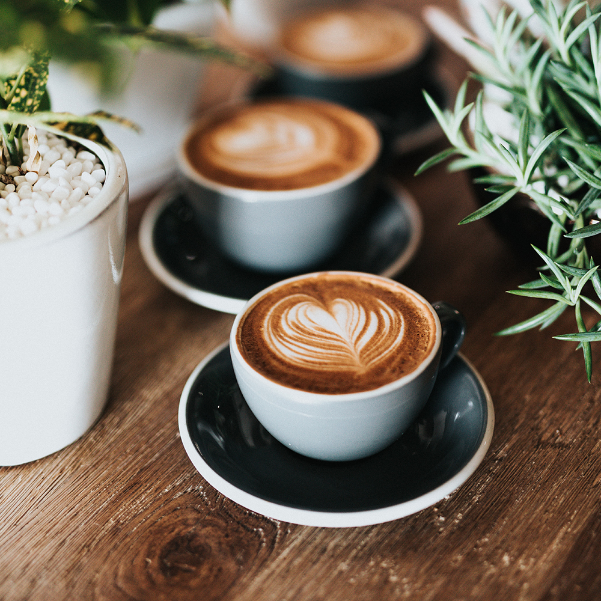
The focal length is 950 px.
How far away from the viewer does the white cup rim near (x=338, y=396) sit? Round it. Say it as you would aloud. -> Thirty-seven centimetres.
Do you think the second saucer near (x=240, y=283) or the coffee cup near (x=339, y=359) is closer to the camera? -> The coffee cup.
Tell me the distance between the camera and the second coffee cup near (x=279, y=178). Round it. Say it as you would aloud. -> Fifty centimetres.
